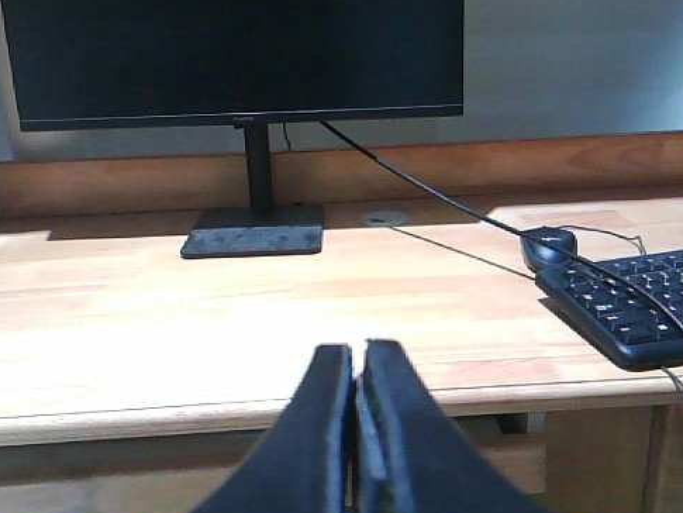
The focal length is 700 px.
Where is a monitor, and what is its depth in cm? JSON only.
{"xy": [231, 9], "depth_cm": 84.5}
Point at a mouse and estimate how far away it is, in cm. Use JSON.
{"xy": [552, 245], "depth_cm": 77.0}
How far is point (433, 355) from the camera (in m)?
0.627
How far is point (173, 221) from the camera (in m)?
1.002
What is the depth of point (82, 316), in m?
0.724
